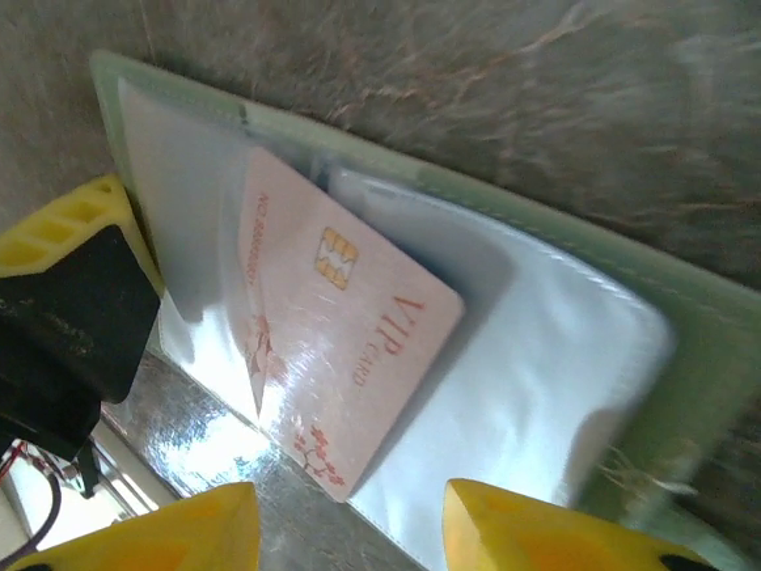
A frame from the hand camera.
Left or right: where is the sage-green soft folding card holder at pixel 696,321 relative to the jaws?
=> right
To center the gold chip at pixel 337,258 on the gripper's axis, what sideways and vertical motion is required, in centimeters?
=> left: 0.2, then up: 3.5
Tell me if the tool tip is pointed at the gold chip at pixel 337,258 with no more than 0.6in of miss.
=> No
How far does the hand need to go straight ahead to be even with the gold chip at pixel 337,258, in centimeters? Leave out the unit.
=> 3.4
